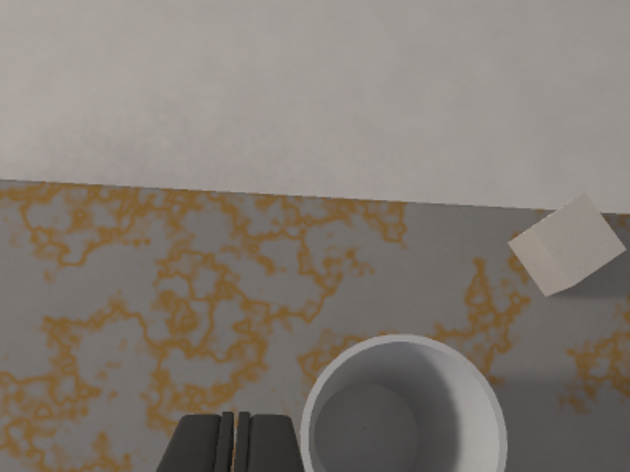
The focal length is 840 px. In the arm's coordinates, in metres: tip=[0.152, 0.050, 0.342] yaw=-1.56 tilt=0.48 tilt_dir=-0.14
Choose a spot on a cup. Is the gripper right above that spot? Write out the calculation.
Cup: pixel (403, 433)
Going straight down, the gripper lands at: (220, 427)
Error right in the picture ≈ 0.085 m
Error up in the picture ≈ -0.003 m
Picture right, in the arm's axes = (cos(yaw), sin(yaw)) = (cos(-1.56), sin(-1.56)) = (0.011, -1.000)
Picture up, in the arm's axes = (-sin(yaw), cos(yaw)) = (1.000, 0.011)
Move = error right * picture right + error up * picture up = 0.085 * (0.011, -1.000) + (-0.003) * (1.000, 0.011) = (-0.002, -0.085) m
Target = tip + move = (0.152, 0.050) + (-0.002, -0.085) = (0.150, -0.035) m
Distance to move = sqrt((-0.002)^2 + (-0.085)^2) = 0.085 m
Lined up (within 0.02 m)? 0.085 >= 0.02, so no
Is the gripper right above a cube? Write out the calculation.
Cube: pixel (567, 245)
Going straight down, the gripper lands at: (220, 427)
Error right in the picture ≈ 0.158 m
Error up in the picture ≈ 0.081 m
Picture right, in the arm's axes = (cos(yaw), sin(yaw)) = (cos(-1.56), sin(-1.56)) = (0.011, -1.000)
Picture up, in the arm's axes = (-sin(yaw), cos(yaw)) = (1.000, 0.011)
Move = error right * picture right + error up * picture up = 0.158 * (0.011, -1.000) + 0.081 * (1.000, 0.011) = (0.083, -0.157) m
Target = tip + move = (0.152, 0.050) + (0.083, -0.157) = (0.235, -0.107) m
Distance to move = sqrt(0.083^2 + (-0.157)^2) = 0.178 m
Lined up (within 0.02 m)? 0.178 >= 0.02, so no
